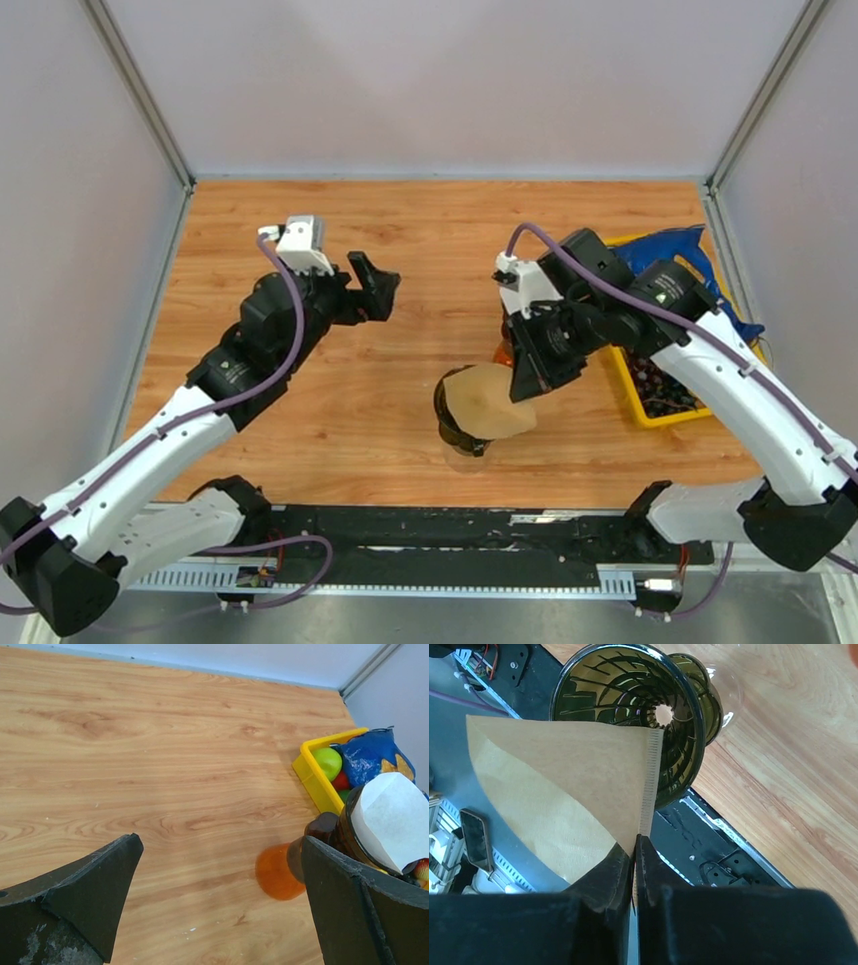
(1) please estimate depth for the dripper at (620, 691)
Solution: 7.7 inches
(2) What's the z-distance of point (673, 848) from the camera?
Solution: 17.6 inches
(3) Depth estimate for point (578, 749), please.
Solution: 5.2 inches
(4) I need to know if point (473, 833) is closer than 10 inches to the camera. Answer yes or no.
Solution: no
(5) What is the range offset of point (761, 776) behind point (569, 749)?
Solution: 8.7 inches
